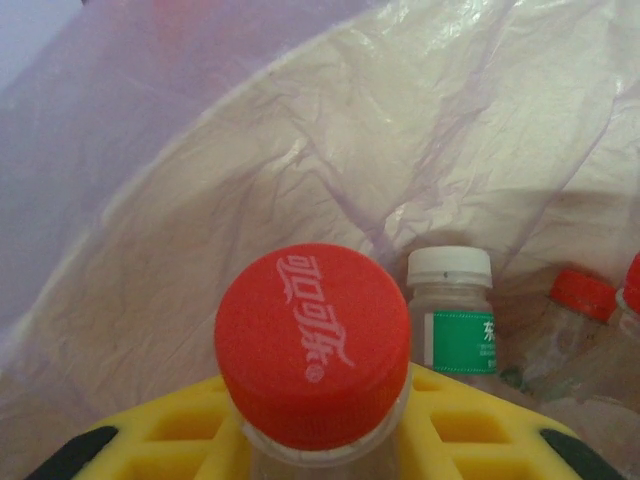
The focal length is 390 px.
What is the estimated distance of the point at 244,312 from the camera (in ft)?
0.201

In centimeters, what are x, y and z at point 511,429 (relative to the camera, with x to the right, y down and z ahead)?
(3.2, 3.2, 6.5)

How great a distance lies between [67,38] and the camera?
23.8 centimetres

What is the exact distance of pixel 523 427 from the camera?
65 mm

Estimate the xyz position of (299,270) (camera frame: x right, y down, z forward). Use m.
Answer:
(-0.004, 0.005, 0.068)

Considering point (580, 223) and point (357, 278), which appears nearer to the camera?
point (357, 278)

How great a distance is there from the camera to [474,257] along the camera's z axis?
0.618ft

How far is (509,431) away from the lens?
65mm

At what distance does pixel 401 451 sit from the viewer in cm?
6.5

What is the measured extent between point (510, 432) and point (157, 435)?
0.060 m

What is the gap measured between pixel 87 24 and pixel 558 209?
29.1cm

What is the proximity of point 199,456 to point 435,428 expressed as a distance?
1.61 inches

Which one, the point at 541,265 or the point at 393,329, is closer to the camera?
the point at 393,329

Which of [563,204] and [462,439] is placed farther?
[563,204]

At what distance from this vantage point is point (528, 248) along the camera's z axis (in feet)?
0.699

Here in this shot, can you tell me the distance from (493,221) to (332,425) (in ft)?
0.609

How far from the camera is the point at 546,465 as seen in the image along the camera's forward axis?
57mm

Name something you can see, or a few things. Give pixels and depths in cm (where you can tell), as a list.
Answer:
- green label (453,315)
- pinkish bag (300,149)
- red cap (312,345): 5.6 cm
